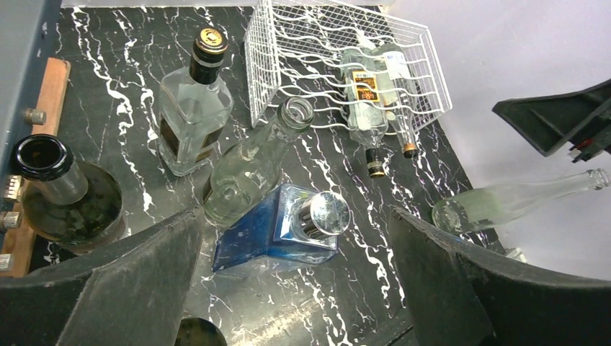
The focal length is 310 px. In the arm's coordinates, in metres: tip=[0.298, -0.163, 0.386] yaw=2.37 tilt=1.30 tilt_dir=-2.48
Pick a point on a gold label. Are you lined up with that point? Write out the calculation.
Gold label: pixel (210, 36)
Going straight down, the gripper lands at: (191, 274)
Gap right in the image ≈ -0.043 m, after correcting for the viewing angle (in raw pixels, the point is right of the landing spot)
Gap up in the image ≈ 0.177 m
Image right, in the arm's axes = (cos(yaw), sin(yaw)) = (cos(2.37), sin(2.37)) = (-0.717, 0.697)
Image up, in the arm's axes = (-sin(yaw), cos(yaw)) = (-0.697, -0.717)
Move = gap right × image right + gap up × image up = -0.043 × (-0.717, 0.697) + 0.177 × (-0.697, -0.717) = (-0.093, -0.157) m
Target = tip + move = (0.298, -0.163) + (-0.093, -0.157) = (0.205, -0.320) m
Length of the move = √((-0.093)² + (-0.157)²) = 0.182 m
Lined up (within 0.02 m)? 0.182 ≥ 0.02, so no
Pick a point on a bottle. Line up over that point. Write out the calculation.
Bottle: pixel (196, 100)
Going straight down, the gripper lands at: (191, 274)
Gap right in the image ≈ -0.042 m
Gap up in the image ≈ 0.158 m
Image right, in the arm's axes = (cos(yaw), sin(yaw)) = (cos(2.37), sin(2.37)) = (-0.717, 0.697)
Image up, in the arm's axes = (-sin(yaw), cos(yaw)) = (-0.697, -0.717)
Move = gap right × image right + gap up × image up = -0.042 × (-0.717, 0.697) + 0.158 × (-0.697, -0.717) = (-0.080, -0.143) m
Target = tip + move = (0.298, -0.163) + (-0.080, -0.143) = (0.218, -0.306) m
Length of the move = √((-0.080)² + (-0.143)²) = 0.164 m
Lined up before the move (within 0.02 m)? 0.164 ≥ 0.02, so no
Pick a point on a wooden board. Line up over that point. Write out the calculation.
Wooden board: pixel (19, 237)
Going straight down, the gripper lands at: (191, 274)
Gap right in the image ≈ -0.211 m
Gap up in the image ≈ 0.035 m
Image right, in the arm's axes = (cos(yaw), sin(yaw)) = (cos(2.37), sin(2.37)) = (-0.717, 0.697)
Image up, in the arm's axes = (-sin(yaw), cos(yaw)) = (-0.697, -0.717)
Move = gap right × image right + gap up × image up = -0.211 × (-0.717, 0.697) + 0.035 × (-0.697, -0.717) = (0.127, -0.172) m
Target = tip + move = (0.298, -0.163) + (0.127, -0.172) = (0.425, -0.335) m
Length of the move = √(0.127² + (-0.172)²) = 0.214 m
Lined up before the move (within 0.02 m)? 0.214 ≥ 0.02, so no
